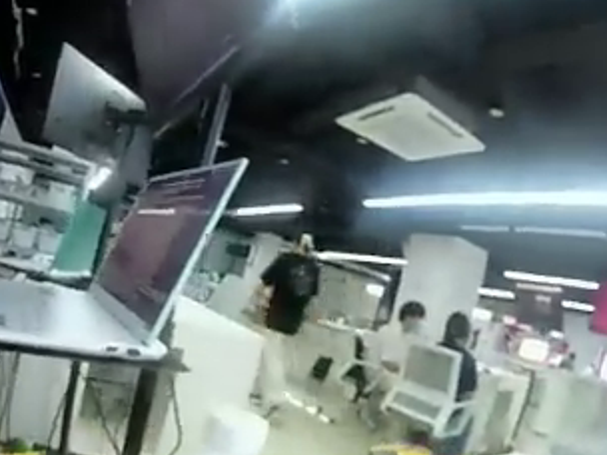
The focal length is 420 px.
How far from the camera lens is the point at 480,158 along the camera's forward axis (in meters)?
3.878

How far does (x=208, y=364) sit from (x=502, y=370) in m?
2.905

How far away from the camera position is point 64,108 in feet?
3.869

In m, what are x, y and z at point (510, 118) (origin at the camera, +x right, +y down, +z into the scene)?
(1.692, -0.891, 3.064)

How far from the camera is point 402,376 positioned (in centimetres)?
279.4

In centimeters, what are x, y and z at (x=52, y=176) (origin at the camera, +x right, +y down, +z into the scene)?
(-299.3, -69.3, 449.4)

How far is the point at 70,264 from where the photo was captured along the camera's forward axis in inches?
48.07

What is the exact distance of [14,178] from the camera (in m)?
4.304

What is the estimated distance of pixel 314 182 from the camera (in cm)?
549.7

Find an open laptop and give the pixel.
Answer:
(104,276)

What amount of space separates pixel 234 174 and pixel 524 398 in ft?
12.394

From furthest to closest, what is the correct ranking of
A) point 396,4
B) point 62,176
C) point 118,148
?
point 62,176 → point 396,4 → point 118,148

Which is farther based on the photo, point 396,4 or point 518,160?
point 518,160

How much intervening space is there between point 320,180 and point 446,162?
1.797 meters

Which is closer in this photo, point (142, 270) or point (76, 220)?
point (142, 270)

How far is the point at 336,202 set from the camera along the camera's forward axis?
17.904 ft

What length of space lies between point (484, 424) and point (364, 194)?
3162mm

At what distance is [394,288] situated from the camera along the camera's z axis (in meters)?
5.278
